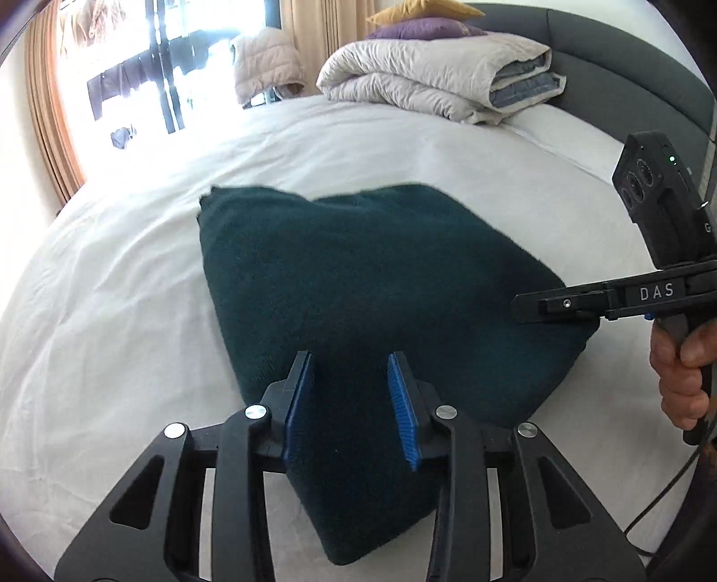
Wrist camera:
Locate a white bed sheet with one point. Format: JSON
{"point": [113, 314]}
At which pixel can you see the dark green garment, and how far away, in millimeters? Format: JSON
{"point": [372, 287], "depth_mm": 159}
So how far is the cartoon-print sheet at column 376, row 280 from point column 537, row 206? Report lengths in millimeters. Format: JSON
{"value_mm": null}
